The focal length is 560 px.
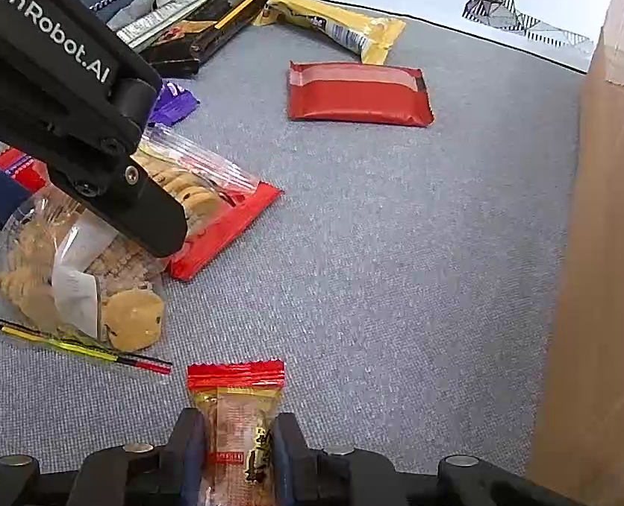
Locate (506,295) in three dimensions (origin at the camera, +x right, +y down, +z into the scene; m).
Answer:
(0.081, 0.016, 0.222)

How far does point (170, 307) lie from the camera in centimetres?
20.6

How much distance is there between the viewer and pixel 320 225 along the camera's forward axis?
0.796 ft

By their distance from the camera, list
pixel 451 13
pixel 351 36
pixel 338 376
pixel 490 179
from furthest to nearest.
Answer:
1. pixel 451 13
2. pixel 351 36
3. pixel 490 179
4. pixel 338 376

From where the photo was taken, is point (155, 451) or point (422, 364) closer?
point (155, 451)

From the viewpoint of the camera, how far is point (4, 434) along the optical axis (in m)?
0.162

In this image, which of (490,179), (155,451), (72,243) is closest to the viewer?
(155,451)

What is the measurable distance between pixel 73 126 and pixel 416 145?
0.689 feet

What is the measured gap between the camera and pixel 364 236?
24.0 centimetres

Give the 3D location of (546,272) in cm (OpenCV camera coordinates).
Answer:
(10.4, 0.7, 23.2)

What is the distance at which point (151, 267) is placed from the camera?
187mm

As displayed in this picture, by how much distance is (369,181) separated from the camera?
0.266 m

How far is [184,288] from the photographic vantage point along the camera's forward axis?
21.3cm

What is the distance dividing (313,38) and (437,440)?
0.296m

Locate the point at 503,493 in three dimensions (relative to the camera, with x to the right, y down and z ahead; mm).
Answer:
(32, 38, 81)

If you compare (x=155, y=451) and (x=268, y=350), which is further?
(x=268, y=350)

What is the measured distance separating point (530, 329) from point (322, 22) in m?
0.249

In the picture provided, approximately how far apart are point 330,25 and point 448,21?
0.392 feet

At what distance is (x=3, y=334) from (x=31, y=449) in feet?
0.176

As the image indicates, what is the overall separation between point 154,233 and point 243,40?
253 mm

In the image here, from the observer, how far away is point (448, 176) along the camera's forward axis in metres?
0.274

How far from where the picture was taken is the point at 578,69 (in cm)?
37.9
